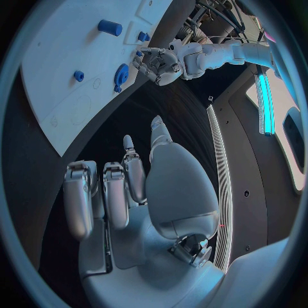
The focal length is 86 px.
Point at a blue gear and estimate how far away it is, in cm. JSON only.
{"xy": [120, 73], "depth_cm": 20.5}
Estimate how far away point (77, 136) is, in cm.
19.6
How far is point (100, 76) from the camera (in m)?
0.15
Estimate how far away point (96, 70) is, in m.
0.13
